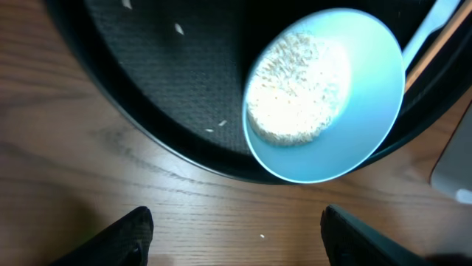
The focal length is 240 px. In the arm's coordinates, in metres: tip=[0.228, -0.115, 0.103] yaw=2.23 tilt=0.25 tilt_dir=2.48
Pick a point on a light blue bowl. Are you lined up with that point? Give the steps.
Light blue bowl: pixel (312, 162)
Going straight down, the gripper lands at: (204, 123)
Offset right in the image: about 0.088 m
Offset up in the image: about -0.032 m
Image right, in the arm's axes = (cos(yaw), sin(yaw)) = (cos(2.23), sin(2.23)) = (-0.612, 0.790)
Image up, in the arm's axes = (-sin(yaw), cos(yaw)) = (-0.790, -0.612)
Move = offset right * image right + offset up * image up = 0.088 * (-0.612, 0.790) + (-0.032) * (-0.790, -0.612) = (-0.029, 0.089) m
Target = tip + move = (0.228, -0.115) + (-0.029, 0.089) = (0.199, -0.026) m
Length of the move = sqrt((-0.029)^2 + 0.089^2) = 0.094 m
Lined up (within 0.02 m)? 0.094 >= 0.02, so no
